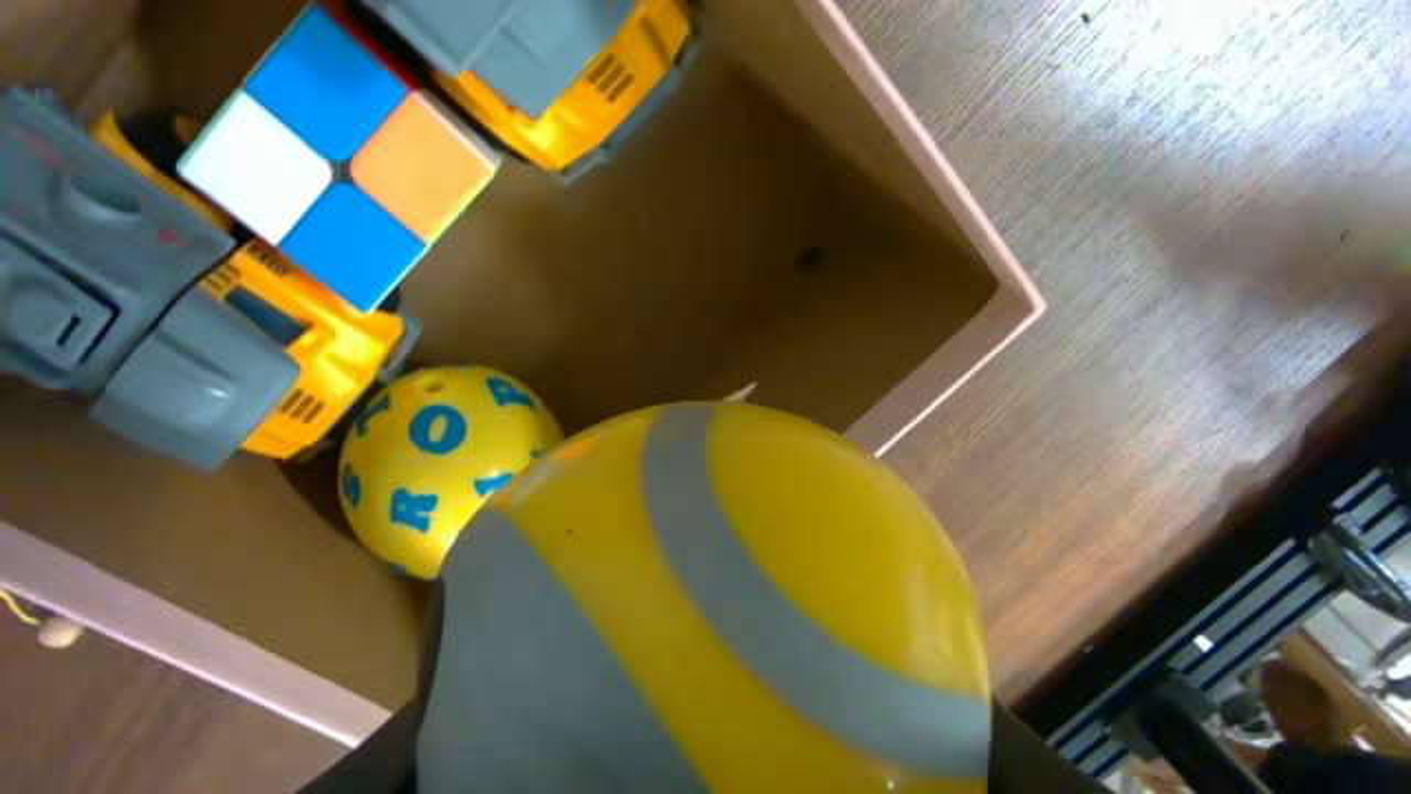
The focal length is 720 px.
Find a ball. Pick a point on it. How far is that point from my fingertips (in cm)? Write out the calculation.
Where the fingertips would meet: at (700, 651), depth ≈ 9.5 cm
Ball: at (448, 433), depth ≈ 19.5 cm
Forward = object depth - fingertip depth = 19.5 - 9.5 = 10.0 cm
Right of the fingertips ≈ -7.0 cm
Down from the fingertips ≈ -2.4 cm
Total distance = √(forward² + right² + down²) = √(10.0² + (-7.0)² + (-2.4)²) = 12.4 cm
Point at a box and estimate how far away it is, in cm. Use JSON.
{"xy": [772, 254], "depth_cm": 24.0}
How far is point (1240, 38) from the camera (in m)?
0.241
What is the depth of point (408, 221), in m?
0.170
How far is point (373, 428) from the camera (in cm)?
19.7
